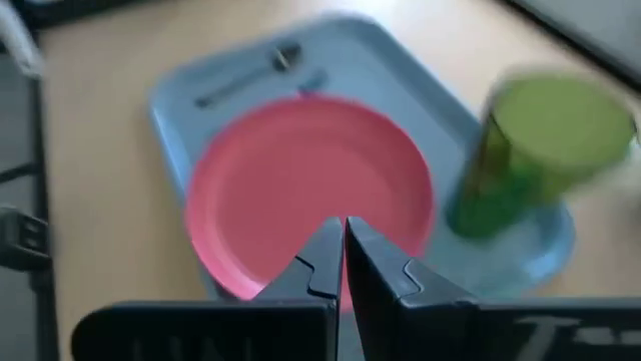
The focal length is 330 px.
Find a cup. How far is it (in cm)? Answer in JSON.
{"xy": [559, 130], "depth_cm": 22.6}
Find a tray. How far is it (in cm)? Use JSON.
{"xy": [375, 74], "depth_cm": 46.0}
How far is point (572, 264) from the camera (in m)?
0.31
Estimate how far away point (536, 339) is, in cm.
3.5
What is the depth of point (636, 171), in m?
0.36
